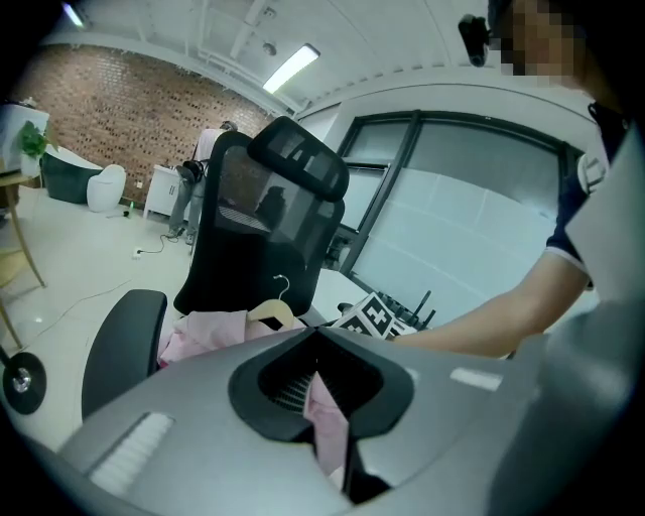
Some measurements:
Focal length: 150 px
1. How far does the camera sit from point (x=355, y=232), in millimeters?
Point (x=355, y=232) sits about 1560 mm away.
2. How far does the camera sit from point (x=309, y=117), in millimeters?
Point (x=309, y=117) sits about 2242 mm away.
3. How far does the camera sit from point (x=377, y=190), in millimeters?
Point (x=377, y=190) sits about 1411 mm away.
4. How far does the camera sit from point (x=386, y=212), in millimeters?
Point (x=386, y=212) sits about 1398 mm away.
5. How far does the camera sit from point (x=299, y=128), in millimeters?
Point (x=299, y=128) sits about 386 mm away.
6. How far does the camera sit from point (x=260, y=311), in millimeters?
Point (x=260, y=311) sits about 323 mm away.
